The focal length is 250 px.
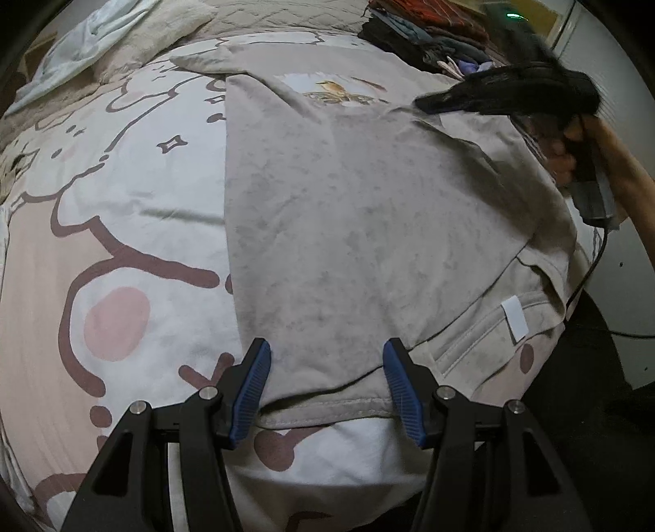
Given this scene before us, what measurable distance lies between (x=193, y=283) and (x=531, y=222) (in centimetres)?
29.2

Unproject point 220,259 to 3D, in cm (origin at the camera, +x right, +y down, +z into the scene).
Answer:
(-5.7, -1.1, 12.9)

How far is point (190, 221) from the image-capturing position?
0.139m

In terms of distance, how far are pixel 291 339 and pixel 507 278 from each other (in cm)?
15.9

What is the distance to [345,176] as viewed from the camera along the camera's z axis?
0.168m

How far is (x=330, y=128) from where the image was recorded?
0.656 feet

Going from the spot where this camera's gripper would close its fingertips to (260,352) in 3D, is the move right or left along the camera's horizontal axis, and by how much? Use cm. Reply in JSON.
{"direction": "left", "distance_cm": 2.7}

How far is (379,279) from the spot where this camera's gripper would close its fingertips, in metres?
0.046

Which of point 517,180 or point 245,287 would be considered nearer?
point 245,287

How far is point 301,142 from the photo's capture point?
7.17 inches

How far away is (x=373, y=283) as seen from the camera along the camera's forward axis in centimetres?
13.3

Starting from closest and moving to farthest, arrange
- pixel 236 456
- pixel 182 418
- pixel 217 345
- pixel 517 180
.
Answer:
pixel 182 418 → pixel 236 456 → pixel 217 345 → pixel 517 180

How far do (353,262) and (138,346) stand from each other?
0.401 ft

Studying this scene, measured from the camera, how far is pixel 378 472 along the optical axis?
0.302 ft

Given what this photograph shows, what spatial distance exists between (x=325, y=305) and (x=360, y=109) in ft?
0.754

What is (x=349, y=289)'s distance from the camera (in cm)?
12.9

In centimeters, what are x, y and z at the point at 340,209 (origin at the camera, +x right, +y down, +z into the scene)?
(1.0, -4.3, 15.2)

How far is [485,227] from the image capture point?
0.169 m

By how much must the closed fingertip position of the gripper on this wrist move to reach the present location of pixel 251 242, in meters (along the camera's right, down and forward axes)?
(-0.040, -0.055, 0.003)

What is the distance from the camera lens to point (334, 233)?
5.64 inches

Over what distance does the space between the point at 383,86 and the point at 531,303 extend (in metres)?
0.355

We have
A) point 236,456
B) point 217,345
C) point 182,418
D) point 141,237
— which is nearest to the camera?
point 182,418

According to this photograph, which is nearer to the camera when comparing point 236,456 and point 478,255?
point 236,456

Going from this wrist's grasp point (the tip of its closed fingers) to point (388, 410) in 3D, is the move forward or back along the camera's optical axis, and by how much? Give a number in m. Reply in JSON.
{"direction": "back", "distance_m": 0.026}

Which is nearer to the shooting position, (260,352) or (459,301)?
(260,352)

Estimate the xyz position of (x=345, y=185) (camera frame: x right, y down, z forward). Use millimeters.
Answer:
(14, -64, 163)

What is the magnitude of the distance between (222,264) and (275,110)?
17.4 cm
